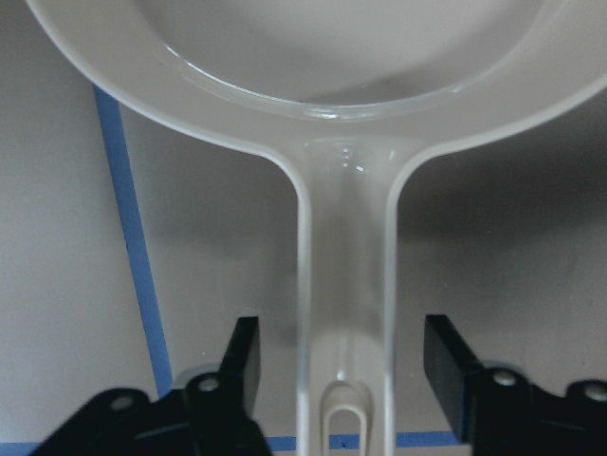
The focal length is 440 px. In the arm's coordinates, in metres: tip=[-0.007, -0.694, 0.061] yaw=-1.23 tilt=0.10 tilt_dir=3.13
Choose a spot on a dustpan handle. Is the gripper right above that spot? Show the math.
Dustpan handle: at (345, 275)
Spot straight below the gripper: (342, 328)
Offset right in the image ~ 0.001 m
Offset up in the image ~ 0.019 m
Image right, in the arm's axes = (cos(yaw), sin(yaw)) = (cos(-1.23), sin(-1.23)) = (0.334, -0.942)
Image up, in the arm's axes = (-sin(yaw), cos(yaw)) = (0.942, 0.334)
Move = offset right * image right + offset up * image up = 0.001 * (0.334, -0.942) + 0.019 * (0.942, 0.334) = (0.018, 0.005) m
New position = tip + move = (-0.007, -0.694) + (0.018, 0.005) = (0.011, -0.689) m
Length of the move = sqrt(0.018**2 + 0.005**2) = 0.019 m
Lined up (within 0.02 m)? 0.019 < 0.02, so yes
